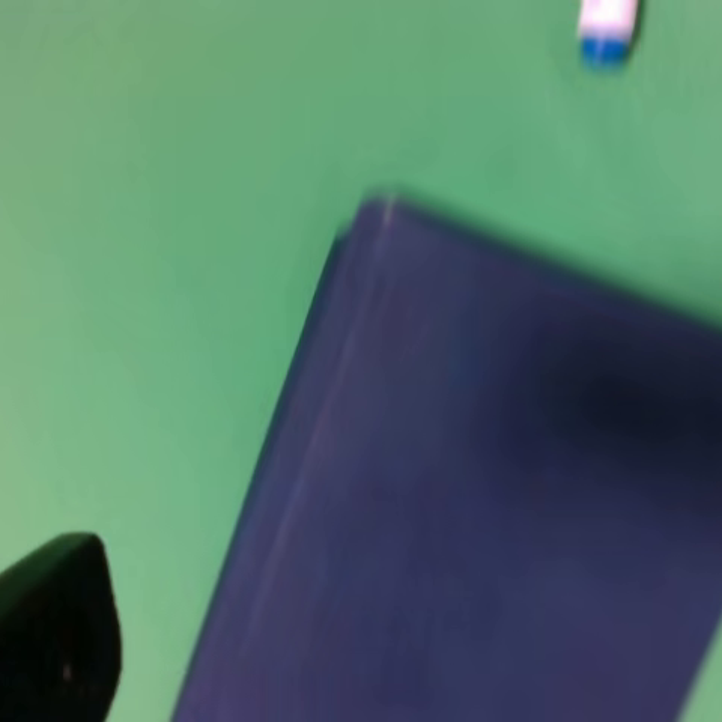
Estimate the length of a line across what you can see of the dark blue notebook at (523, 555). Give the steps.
Actual size ~ 16.0 cm
Edge pixels: (262, 450), (714, 632)
Size in pixels = sqrt((714 - 262)**2 + (632 - 450)**2) = 487 px
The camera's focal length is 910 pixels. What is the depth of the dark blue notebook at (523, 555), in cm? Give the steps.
Depth = focal length * actual size / size in pixels = 910 * 16.0 / 487 = 29.9 cm
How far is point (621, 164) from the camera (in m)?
0.294
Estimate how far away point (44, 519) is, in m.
0.309
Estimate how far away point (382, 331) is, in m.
0.290
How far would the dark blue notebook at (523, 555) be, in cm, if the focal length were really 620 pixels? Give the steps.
Depth = focal length * actual size / size in pixels = 620 * 16.0 / 487 = 20.4 cm
